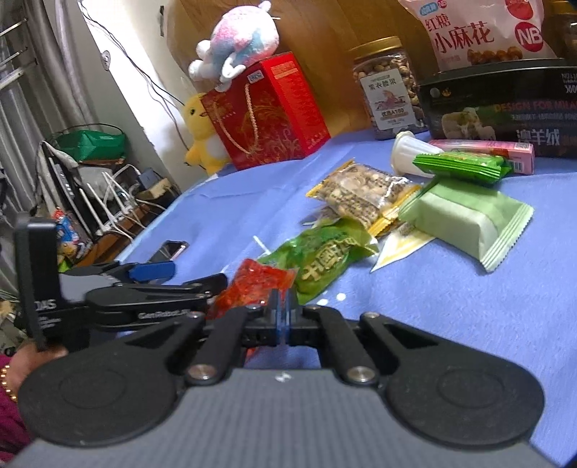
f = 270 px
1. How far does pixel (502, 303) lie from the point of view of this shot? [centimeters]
10.1 cm from the camera.
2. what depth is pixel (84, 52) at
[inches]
23.5 in or so.
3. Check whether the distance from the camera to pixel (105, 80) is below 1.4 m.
yep
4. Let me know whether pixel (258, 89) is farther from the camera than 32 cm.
yep
